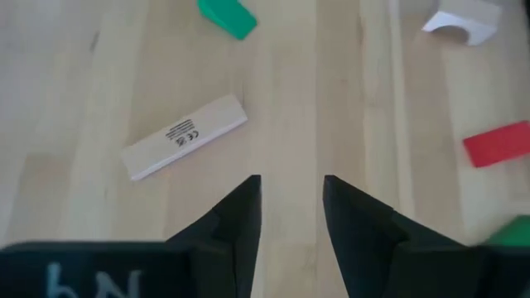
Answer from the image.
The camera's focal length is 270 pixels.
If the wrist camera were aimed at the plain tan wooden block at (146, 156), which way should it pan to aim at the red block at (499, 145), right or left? right
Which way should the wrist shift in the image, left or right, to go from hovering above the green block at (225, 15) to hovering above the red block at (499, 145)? right
